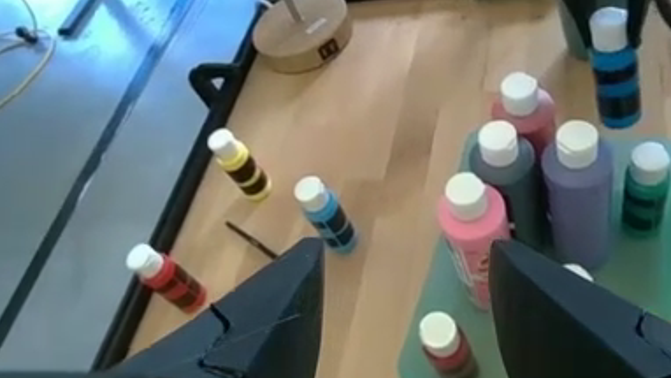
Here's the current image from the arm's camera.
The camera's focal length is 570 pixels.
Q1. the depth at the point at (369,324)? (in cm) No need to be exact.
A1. 54 centimeters

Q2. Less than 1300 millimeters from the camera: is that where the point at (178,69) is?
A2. No

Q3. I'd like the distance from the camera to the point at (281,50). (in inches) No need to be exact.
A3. 30 inches

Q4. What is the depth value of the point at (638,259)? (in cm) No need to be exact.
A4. 49 centimeters

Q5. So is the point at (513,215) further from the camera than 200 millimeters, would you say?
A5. Yes

